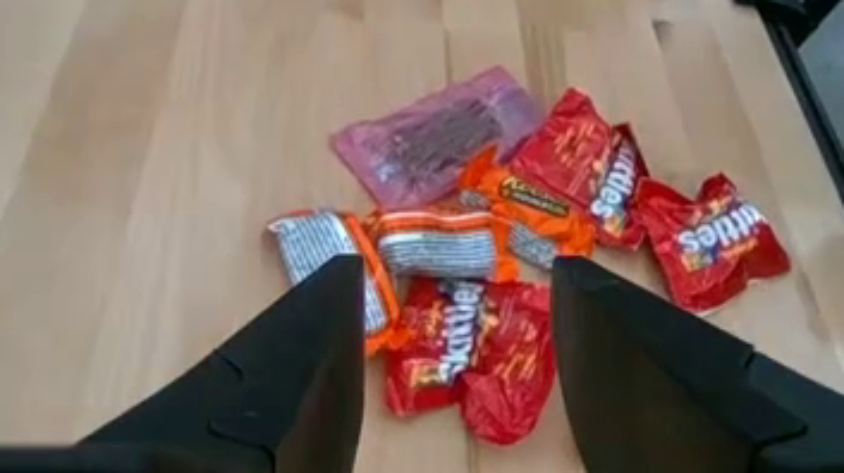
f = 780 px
[request] Measure the gap from the fingertips to the red candy packet at pixel (716, 242). No need to be exact. Write numbers in words.
[reply] Twenty-nine centimetres.
[request] Distance, please: fingertips to the pinkish-mauve packet at pixel (407, 149). No need to be exact. Write numbers in words.
[reply] Twenty-seven centimetres.
